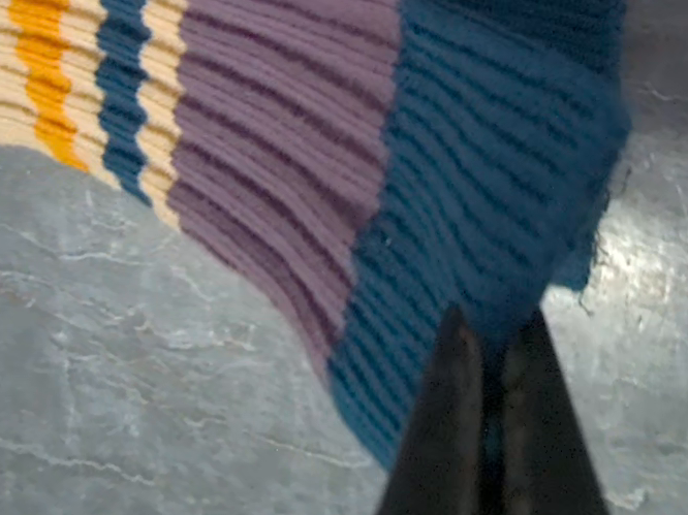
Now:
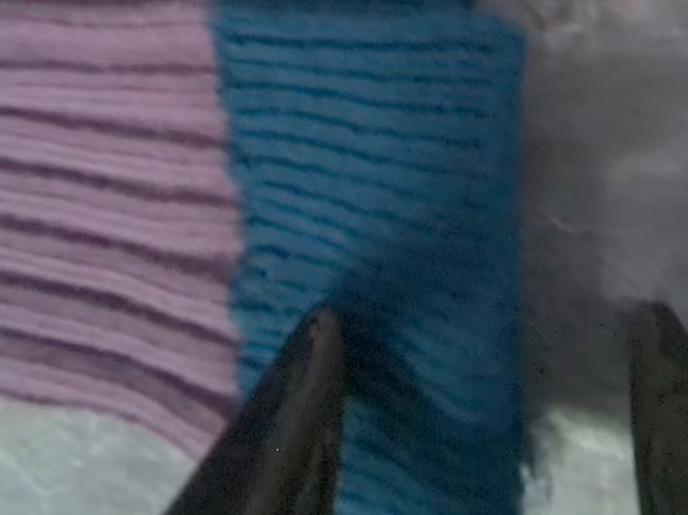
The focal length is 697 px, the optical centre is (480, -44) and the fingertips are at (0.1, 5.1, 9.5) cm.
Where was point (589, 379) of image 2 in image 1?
[669, 205]
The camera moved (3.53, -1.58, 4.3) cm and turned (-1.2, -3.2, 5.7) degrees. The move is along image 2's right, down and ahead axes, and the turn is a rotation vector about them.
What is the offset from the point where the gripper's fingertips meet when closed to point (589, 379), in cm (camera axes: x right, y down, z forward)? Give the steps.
Same point in image 1: (669, 205)
Lens distortion: small
Corrected for the turn = (669, 205) rotated by (1.2, 3.2, -5.7) degrees = (733, 171)
Disparity in y = 171 - 379 = -208 px
Pixels from centre = 171 - (-44) = 215 px
Depth = (focal length · move down - pixels from centre · move ahead) / disparity = (697 · (-1.58) - 215 · 4.3) / (-208) = (-1101.26 - 924.5) / (-208) = -2025.76 / (-208) = 9.7 cm
Right of the camera ≈ 1.5 cm
Down from the camera ≈ 5.5 cm
Offset = (right, down, depth) - fingertips = (1.5, 5.5, 9.7) - (0.1, 5.1, 9.5) = (1.4, 0.4, 0.2) cm
Is that point where the fingertips would close? yes
